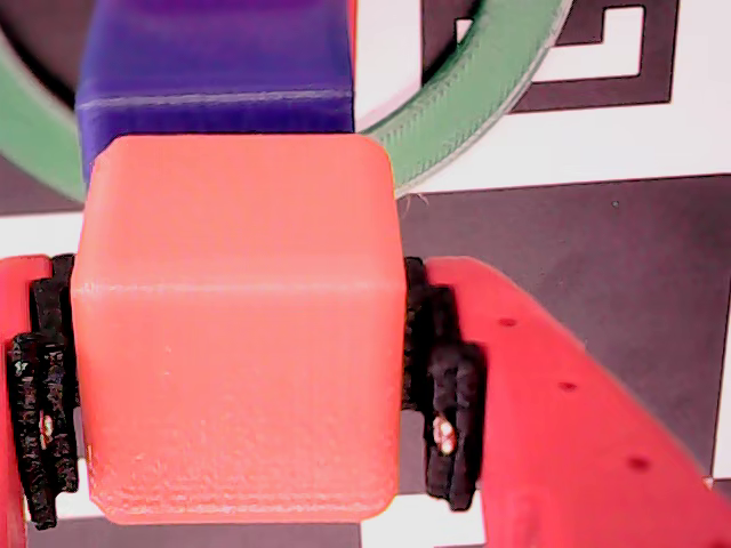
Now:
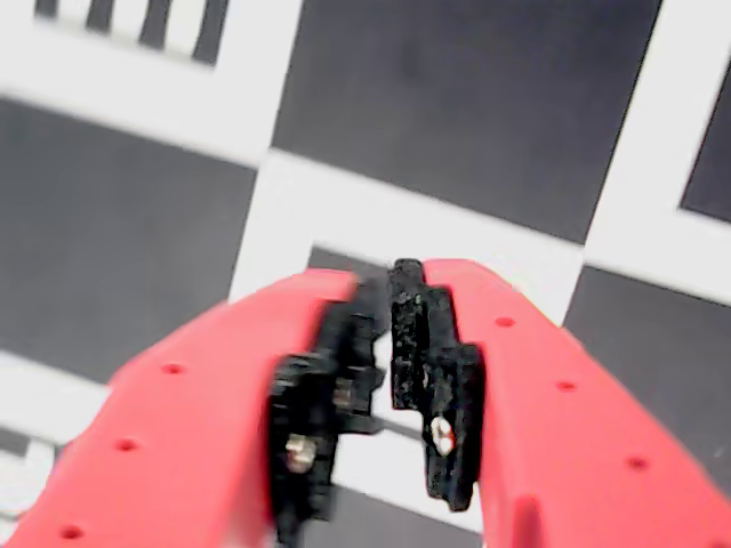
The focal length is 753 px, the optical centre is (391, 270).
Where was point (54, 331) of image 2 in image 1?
out of view
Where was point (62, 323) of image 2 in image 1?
out of view
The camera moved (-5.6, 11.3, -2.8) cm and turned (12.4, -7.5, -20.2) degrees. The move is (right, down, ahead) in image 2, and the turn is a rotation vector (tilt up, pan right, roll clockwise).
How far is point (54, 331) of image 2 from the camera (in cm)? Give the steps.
Same point in image 1: out of view, so can't triangulate
Depth by eye ≈ 20.8 cm
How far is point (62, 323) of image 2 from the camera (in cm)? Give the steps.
Same point in image 1: out of view, so can't triangulate
Depth by eye ≈ 20.7 cm
